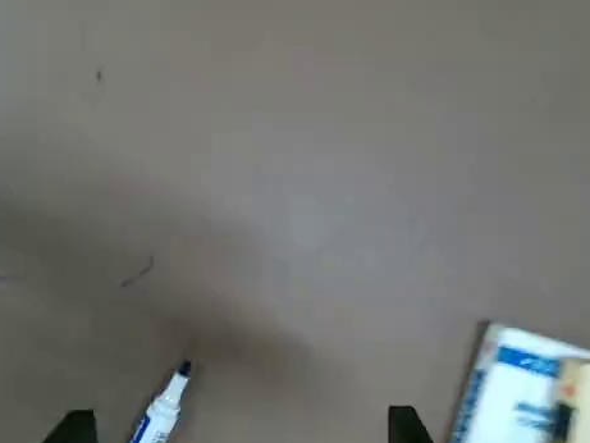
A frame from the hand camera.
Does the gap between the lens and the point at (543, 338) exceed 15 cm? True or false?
True.
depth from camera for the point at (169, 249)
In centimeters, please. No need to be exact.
About 24 cm.
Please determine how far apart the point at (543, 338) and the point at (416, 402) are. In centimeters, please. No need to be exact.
About 7 cm.
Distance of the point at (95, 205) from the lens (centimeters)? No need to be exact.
About 23 cm.
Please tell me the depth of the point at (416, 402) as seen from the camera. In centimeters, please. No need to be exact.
About 25 cm.
